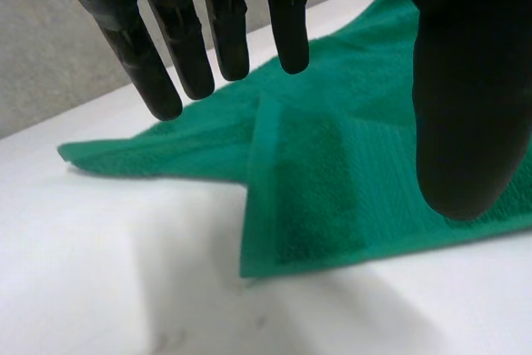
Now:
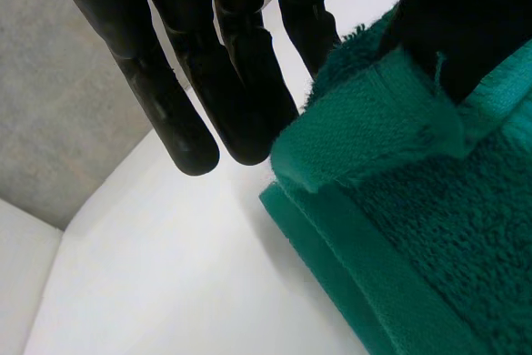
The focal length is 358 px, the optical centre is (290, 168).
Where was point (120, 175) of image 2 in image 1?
[18, 141]
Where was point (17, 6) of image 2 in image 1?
out of view
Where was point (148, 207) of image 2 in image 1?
[44, 172]
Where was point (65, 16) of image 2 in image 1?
out of view
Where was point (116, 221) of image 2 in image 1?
[4, 176]
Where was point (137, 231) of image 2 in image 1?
[28, 187]
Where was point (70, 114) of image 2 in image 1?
out of view
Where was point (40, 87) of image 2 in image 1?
out of view
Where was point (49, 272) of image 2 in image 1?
out of view
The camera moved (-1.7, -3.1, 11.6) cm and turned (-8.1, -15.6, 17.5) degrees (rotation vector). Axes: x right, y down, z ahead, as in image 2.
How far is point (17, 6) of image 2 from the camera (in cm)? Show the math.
Same point in image 1: out of view, so can't triangulate
Depth by eye ≈ 45.1 cm
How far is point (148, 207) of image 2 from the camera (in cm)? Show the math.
Same point in image 1: (44, 172)
Lens distortion: small
Corrected for the turn = (44, 172) rotated by (8.1, 15.6, -17.5) degrees = (170, 175)
Shift in y = 175 − 207 = -32 px
Pixels from centre = 175 − 168 = 7 px
Depth = (focal length × move down − pixels from centre × move ahead) / shift = (358 × (-3.1) − 7 × 11.6) / (-32) = (-1109.8 − 81.2) / (-32) = -1191 / (-32) = 37.2 cm
